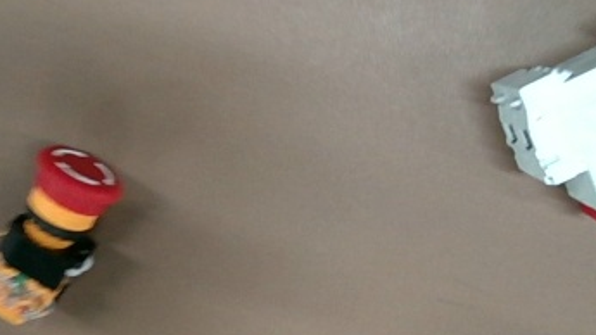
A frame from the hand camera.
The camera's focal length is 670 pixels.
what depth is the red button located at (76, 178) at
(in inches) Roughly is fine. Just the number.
11
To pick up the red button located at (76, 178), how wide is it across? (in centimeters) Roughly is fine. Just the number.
4
